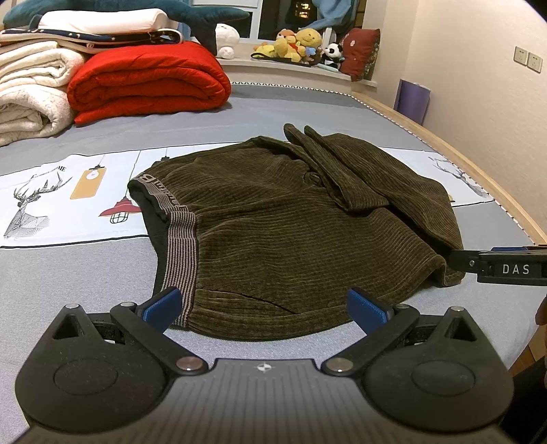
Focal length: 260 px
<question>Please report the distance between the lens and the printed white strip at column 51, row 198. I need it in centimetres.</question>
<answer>The camera sees the printed white strip at column 51, row 198 at a depth of 37.3 centimetres.</answer>
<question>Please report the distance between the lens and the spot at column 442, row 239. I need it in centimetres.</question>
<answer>The camera sees the spot at column 442, row 239 at a depth of 35.8 centimetres.</answer>
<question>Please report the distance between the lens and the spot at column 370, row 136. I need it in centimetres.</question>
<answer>The camera sees the spot at column 370, row 136 at a depth of 81.4 centimetres.</answer>
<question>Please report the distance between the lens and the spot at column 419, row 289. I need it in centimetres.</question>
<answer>The camera sees the spot at column 419, row 289 at a depth of 31.5 centimetres.</answer>
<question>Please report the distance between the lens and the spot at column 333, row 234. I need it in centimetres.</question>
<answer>The camera sees the spot at column 333, row 234 at a depth of 37.8 centimetres.</answer>
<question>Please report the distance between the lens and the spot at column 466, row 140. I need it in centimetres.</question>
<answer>The camera sees the spot at column 466, row 140 at a depth of 100.6 centimetres.</answer>
